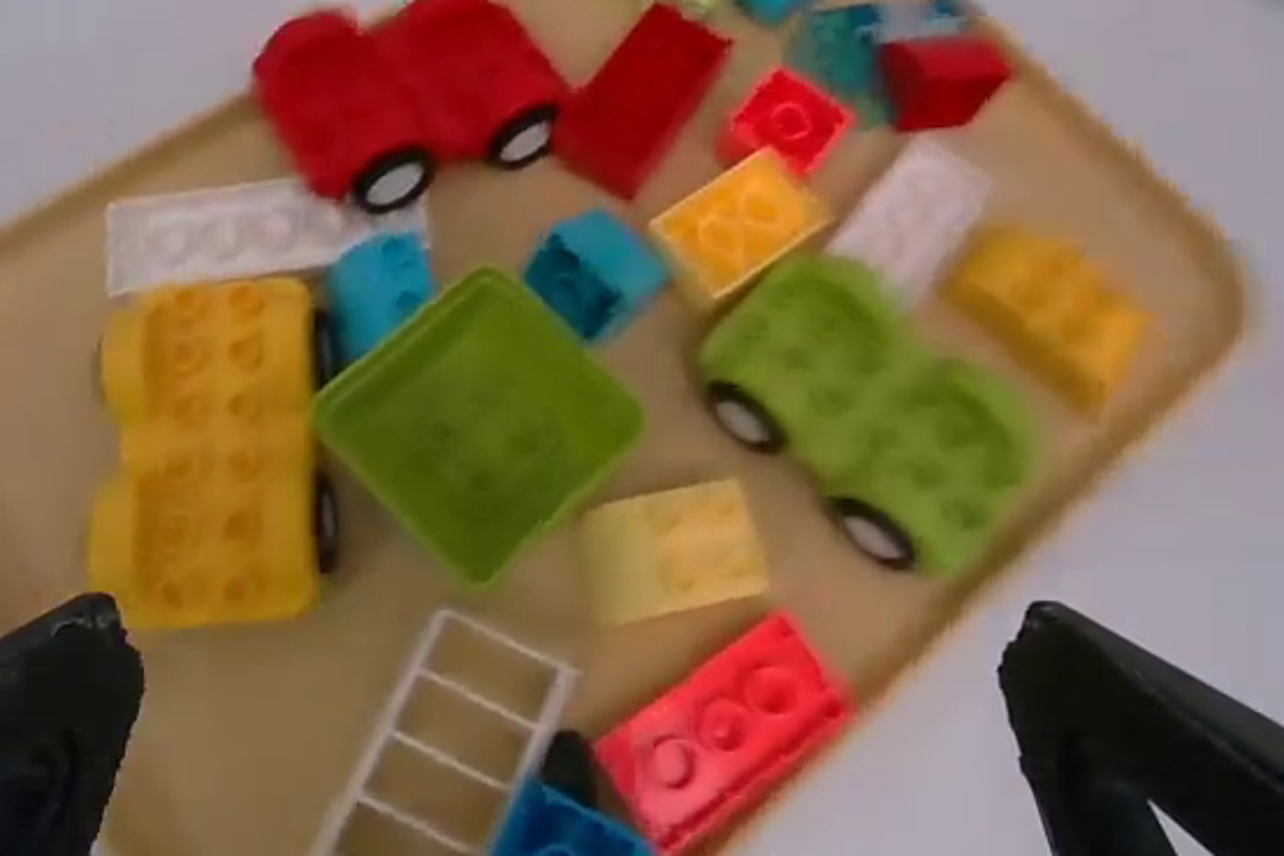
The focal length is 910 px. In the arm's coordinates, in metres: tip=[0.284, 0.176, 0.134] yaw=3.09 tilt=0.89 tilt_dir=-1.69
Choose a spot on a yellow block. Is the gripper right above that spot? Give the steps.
Yellow block: at (668, 550)
Going straight down, the gripper lands at: (512, 706)
Error right in the image ≈ 0.041 m
Error up in the image ≈ 0.039 m
Image right, in the arm's axes = (cos(yaw), sin(yaw)) = (cos(3.09), sin(3.09)) = (-0.999, 0.052)
Image up, in the arm's axes = (-sin(yaw), cos(yaw)) = (-0.052, -0.999)
Move = error right × image right + error up × image up = 0.041 × (-0.999, 0.052) + 0.039 × (-0.052, -0.999) = (-0.043, -0.037) m
Target = tip + move = (0.284, 0.176) + (-0.043, -0.037) = (0.241, 0.139) m
Length of the move = √((-0.043)² + (-0.037)²) = 0.057 m
Lined up (within 0.02 m)? 0.057 ≥ 0.02, so no
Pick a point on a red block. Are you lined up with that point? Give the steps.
Red block: at (698, 755)
Going straight down, the gripper lands at: (512, 706)
Error right in the image ≈ 0.049 m
Error up in the image ≈ -0.013 m
Image right, in the arm's axes = (cos(yaw), sin(yaw)) = (cos(3.09), sin(3.09)) = (-0.999, 0.052)
Image up, in the arm's axes = (-sin(yaw), cos(yaw)) = (-0.052, -0.999)
Move = error right × image right + error up × image up = 0.049 × (-0.999, 0.052) + (-0.013) × (-0.052, -0.999) = (-0.048, 0.016) m
Target = tip + move = (0.284, 0.176) + (-0.048, 0.016) = (0.236, 0.192) m
Length of the move = √((-0.048)² + 0.016²) = 0.051 m
Lined up (within 0.02 m)? 0.051 ≥ 0.02, so no
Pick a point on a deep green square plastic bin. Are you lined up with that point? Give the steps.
Deep green square plastic bin: at (478, 423)
Going straight down, the gripper lands at: (512, 706)
Error right in the image ≈ -0.012 m
Error up in the image ≈ 0.070 m
Image right, in the arm's axes = (cos(yaw), sin(yaw)) = (cos(3.09), sin(3.09)) = (-0.999, 0.052)
Image up, in the arm's axes = (-sin(yaw), cos(yaw)) = (-0.052, -0.999)
Move = error right × image right + error up × image up = -0.012 × (-0.999, 0.052) + 0.070 × (-0.052, -0.999) = (0.008, -0.071) m
Target = tip + move = (0.284, 0.176) + (0.008, -0.071) = (0.292, 0.105) m
Length of the move = √(0.008² + (-0.071)²) = 0.071 m
Lined up (within 0.02 m)? 0.071 ≥ 0.02, so no
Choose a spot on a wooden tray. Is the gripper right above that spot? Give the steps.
Wooden tray: at (251, 731)
Going straight down, the gripper lands at: (512, 706)
Error right in the image ≈ -0.070 m
Error up in the image ≈ -0.007 m
Image right, in the arm's axes = (cos(yaw), sin(yaw)) = (cos(3.09), sin(3.09)) = (-0.999, 0.052)
Image up, in the arm's axes = (-sin(yaw), cos(yaw)) = (-0.052, -0.999)
Move = error right × image right + error up × image up = -0.070 × (-0.999, 0.052) + (-0.007) × (-0.052, -0.999) = (0.070, 0.003) m
Target = tip + move = (0.284, 0.176) + (0.070, 0.003) = (0.354, 0.179) m
Length of the move = √(0.070² + 0.003²) = 0.070 m
Lined up (within 0.02 m)? 0.070 ≥ 0.02, so no
